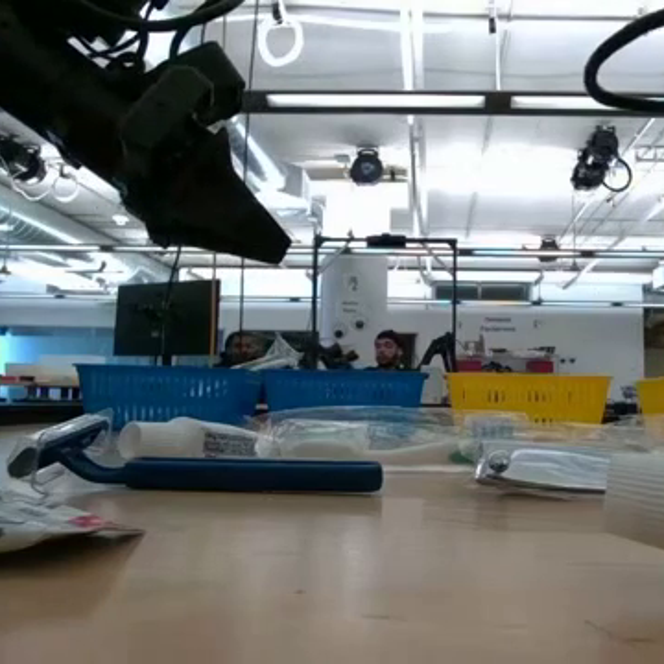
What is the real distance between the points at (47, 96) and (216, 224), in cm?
11.6
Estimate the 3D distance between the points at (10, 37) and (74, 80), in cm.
3.8
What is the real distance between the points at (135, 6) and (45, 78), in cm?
7.2
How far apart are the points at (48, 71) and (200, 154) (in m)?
0.097
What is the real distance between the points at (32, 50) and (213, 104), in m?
0.114
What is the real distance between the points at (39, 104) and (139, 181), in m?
0.088
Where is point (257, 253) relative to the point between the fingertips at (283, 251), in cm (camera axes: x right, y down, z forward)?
-2.0, 0.0, 0.9
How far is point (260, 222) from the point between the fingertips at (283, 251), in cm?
3.2
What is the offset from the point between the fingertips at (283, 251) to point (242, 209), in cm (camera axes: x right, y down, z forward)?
-1.7, -2.2, -3.5
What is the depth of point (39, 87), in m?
0.341
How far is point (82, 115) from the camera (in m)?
0.347
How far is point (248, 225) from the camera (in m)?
0.373
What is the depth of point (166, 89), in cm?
30.0
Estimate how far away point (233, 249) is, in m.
0.411
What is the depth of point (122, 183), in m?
0.355
